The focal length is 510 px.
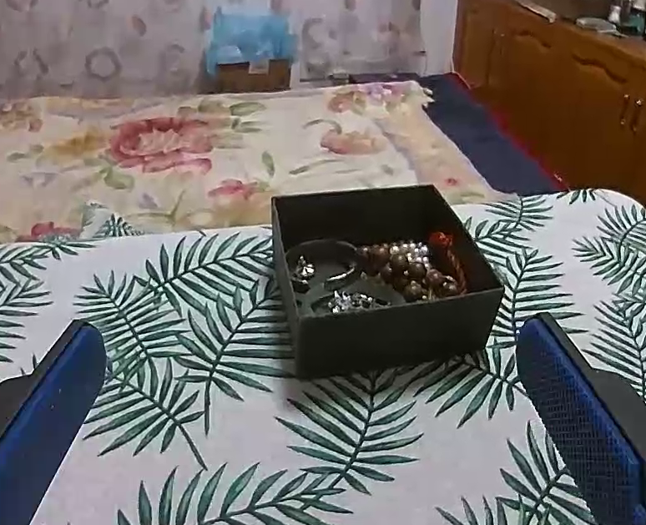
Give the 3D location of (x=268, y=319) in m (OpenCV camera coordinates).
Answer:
(-0.038, 0.040, 0.357)

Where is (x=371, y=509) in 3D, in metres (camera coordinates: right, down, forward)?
(0.025, 0.130, 0.247)

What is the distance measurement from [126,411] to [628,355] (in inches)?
13.35

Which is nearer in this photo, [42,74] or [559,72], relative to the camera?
[559,72]

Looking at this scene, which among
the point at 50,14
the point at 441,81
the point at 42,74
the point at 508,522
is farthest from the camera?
the point at 42,74

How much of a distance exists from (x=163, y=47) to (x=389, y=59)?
1.003 metres

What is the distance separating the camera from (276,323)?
1.162 ft

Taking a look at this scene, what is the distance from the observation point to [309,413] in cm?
29.5

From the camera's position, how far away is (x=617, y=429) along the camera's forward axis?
2.95 inches

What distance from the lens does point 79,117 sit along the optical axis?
4.085 feet

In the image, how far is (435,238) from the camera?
369 mm

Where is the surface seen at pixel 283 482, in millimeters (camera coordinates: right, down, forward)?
(-20, 119, 258)

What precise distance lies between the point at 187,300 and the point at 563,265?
1.002ft

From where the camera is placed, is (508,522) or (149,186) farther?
(149,186)

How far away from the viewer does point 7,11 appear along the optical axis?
5.324 ft

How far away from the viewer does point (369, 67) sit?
216.9 centimetres

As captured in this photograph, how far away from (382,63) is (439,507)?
2.185 meters

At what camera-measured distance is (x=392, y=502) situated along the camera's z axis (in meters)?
0.250

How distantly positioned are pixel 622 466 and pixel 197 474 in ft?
0.773

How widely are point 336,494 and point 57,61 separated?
214.0 cm

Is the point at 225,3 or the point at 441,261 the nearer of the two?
the point at 441,261

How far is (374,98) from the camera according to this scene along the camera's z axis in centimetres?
143.0

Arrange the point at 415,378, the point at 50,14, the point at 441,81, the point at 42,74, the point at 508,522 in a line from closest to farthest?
the point at 508,522
the point at 415,378
the point at 441,81
the point at 50,14
the point at 42,74
